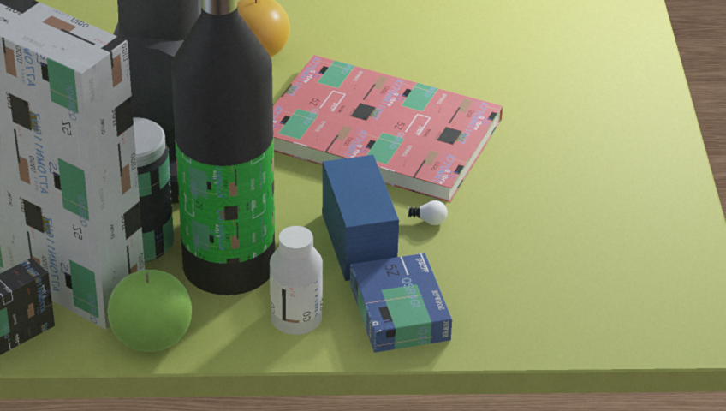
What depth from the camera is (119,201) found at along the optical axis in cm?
163.0

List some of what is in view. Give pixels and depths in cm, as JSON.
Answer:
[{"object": "bulb", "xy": [430, 212], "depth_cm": 180.0}, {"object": "book", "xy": [383, 125], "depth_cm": 190.5}]

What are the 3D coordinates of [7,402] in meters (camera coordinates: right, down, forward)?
(-0.527, 0.291, 2.756)

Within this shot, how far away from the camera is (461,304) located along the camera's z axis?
1.730 m

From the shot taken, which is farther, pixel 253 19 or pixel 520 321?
pixel 253 19

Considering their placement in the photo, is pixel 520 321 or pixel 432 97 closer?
pixel 520 321

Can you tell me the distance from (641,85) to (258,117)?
548 mm

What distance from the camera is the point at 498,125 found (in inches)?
76.35

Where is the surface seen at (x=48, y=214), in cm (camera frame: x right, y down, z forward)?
(-27.9, 0.8, 164.8)

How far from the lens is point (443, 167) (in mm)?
1854

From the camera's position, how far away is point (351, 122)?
75.12 inches

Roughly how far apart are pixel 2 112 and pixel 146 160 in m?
0.147

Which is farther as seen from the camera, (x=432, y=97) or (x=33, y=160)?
(x=432, y=97)

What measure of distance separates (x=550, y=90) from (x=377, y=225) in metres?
0.359

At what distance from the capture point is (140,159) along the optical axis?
1.683 metres

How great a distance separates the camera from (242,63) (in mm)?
1584

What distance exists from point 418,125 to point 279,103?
0.147 metres

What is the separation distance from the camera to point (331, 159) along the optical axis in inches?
73.82
